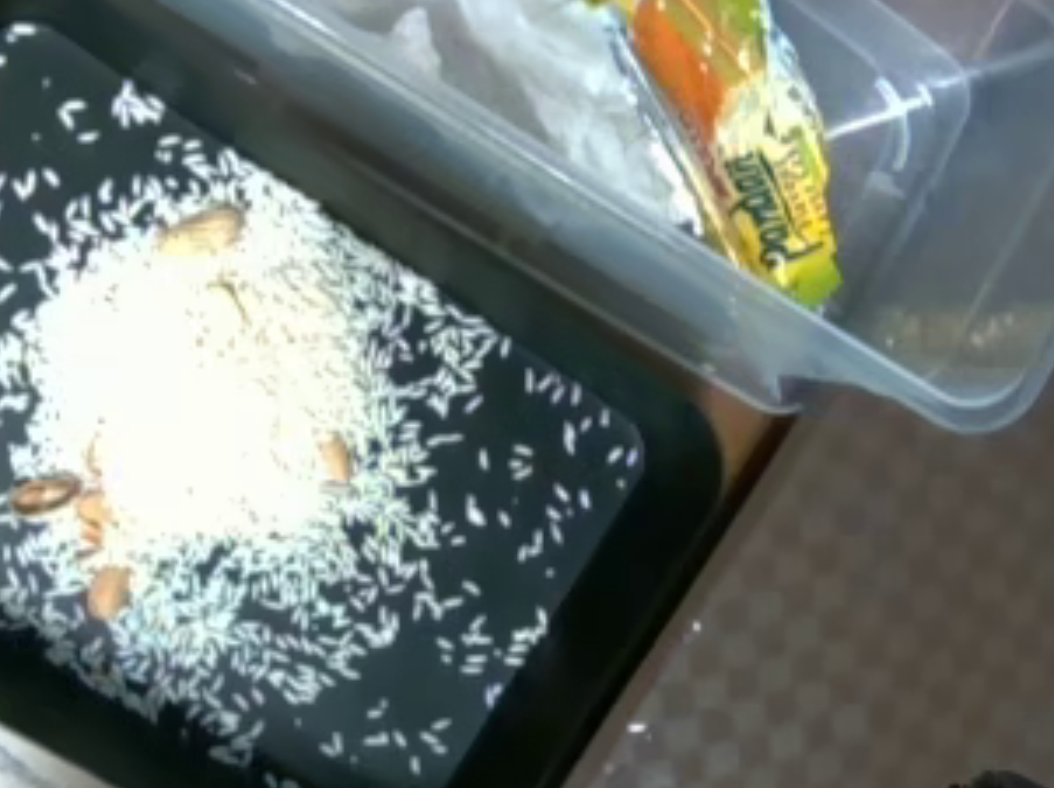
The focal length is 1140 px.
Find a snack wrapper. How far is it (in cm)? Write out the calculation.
Pixel: (709, 57)
Opposite edges: (670, 142), (811, 90)
Span in the image = √((811 − 670)² + (142 − 90)²) = 150 px
Real span ≈ 4.6 cm
Depth = focal length × real span ÷ span in the image = 1140 × 4.6 ÷ 150 = 35.0 cm
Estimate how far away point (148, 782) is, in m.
0.35
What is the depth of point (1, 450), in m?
0.35
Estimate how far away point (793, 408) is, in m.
0.39
